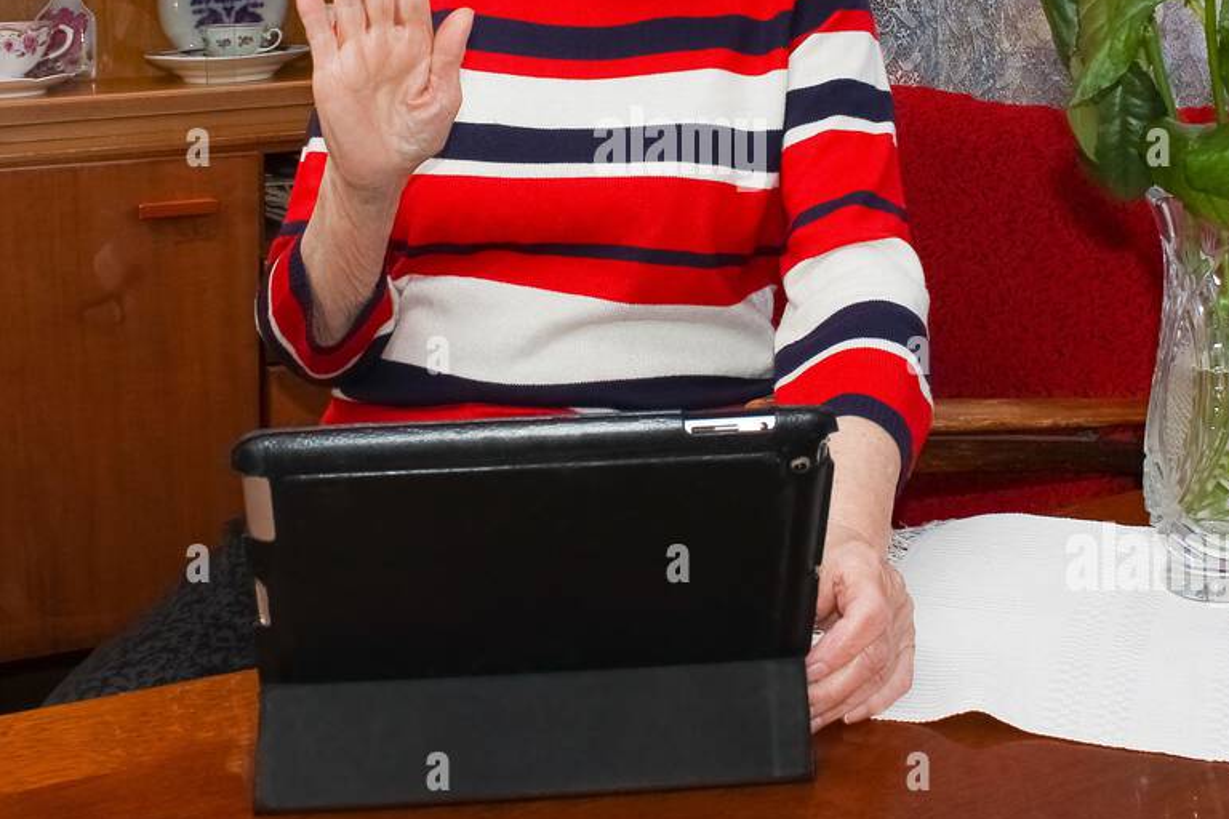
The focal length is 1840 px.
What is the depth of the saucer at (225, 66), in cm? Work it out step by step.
Edge pixels: (146, 60), (307, 52)
Physical size ≈ 21.9 cm
Apparent size = √((307 − 146)² + (60 − 52)²) = 161 px
Depth = focal length × physical size ÷ apparent size = 1840 × 21.9 ÷ 161 = 250.3 cm
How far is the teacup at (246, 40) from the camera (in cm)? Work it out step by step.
Edge pixels: (200, 41), (282, 39)
Physical size ≈ 11.2 cm
Apparent size = √((282 − 200)² + (41 − 39)²) = 82 px
Depth = focal length × physical size ÷ apparent size = 1840 × 11.2 ÷ 82 = 251.3 cm
